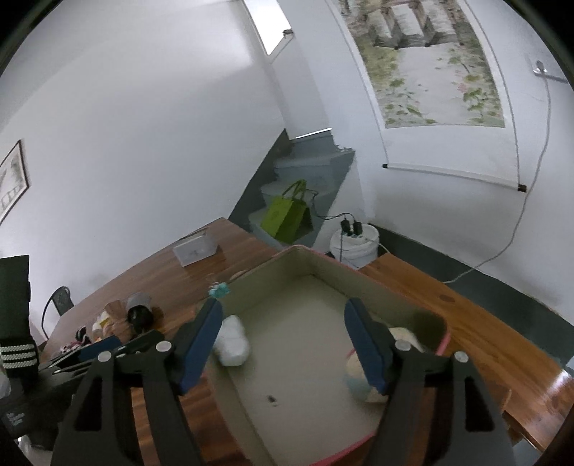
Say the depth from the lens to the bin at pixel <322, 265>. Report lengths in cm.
About 29 centimeters
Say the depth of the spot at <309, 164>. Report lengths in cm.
About 144 centimeters
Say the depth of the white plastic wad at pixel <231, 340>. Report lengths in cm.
About 22 centimeters
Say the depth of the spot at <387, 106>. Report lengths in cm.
About 83 centimeters
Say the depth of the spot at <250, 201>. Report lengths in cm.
About 208 centimeters
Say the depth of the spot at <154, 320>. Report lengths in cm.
About 37 centimeters
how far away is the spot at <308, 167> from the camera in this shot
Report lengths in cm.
About 147 centimeters
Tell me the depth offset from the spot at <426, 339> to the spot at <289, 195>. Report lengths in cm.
About 125 centimeters
